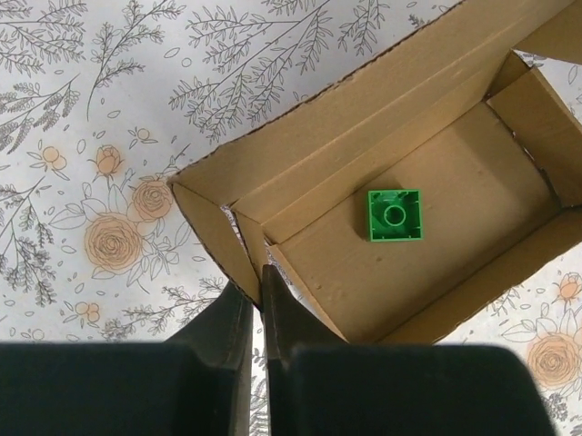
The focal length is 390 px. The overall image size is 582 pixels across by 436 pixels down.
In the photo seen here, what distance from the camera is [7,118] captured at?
247mm

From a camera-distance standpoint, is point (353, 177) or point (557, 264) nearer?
point (353, 177)

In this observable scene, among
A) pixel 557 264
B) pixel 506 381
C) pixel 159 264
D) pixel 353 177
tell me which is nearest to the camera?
pixel 506 381

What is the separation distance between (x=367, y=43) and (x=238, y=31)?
0.086 m

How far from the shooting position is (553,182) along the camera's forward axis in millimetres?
270

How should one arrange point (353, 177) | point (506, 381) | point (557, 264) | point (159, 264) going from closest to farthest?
1. point (506, 381)
2. point (353, 177)
3. point (159, 264)
4. point (557, 264)

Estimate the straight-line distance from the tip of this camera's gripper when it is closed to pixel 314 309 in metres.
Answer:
0.118

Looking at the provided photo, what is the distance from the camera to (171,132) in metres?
0.257

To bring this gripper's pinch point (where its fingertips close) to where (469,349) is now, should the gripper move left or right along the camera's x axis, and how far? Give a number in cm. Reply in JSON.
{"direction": "right", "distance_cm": 2.7}

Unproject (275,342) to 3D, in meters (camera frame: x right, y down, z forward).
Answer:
(-0.003, 0.025, 0.077)

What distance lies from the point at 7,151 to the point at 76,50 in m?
0.082

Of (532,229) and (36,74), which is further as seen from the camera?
(532,229)

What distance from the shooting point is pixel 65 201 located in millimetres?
254

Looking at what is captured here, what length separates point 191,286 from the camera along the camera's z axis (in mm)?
267

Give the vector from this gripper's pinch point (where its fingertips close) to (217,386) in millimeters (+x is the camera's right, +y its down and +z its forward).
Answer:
(3, -1, -104)

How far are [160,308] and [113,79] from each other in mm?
158

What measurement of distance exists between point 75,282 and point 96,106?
121 mm

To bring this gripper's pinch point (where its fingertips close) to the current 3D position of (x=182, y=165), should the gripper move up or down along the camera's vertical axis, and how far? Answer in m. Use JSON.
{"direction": "up", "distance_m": 0.056}

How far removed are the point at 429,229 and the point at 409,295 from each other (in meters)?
0.047

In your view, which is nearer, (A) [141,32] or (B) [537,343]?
(A) [141,32]

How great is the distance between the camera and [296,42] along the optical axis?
260mm

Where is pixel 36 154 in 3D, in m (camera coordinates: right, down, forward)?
(-0.171, -0.042, 0.250)

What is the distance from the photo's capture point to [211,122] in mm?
259

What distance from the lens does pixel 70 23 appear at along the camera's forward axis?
0.246 meters

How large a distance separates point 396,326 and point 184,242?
15.5 cm

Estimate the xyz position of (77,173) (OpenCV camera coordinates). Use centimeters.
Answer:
(-14.4, -3.0, 25.4)

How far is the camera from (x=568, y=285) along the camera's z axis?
29.1 cm
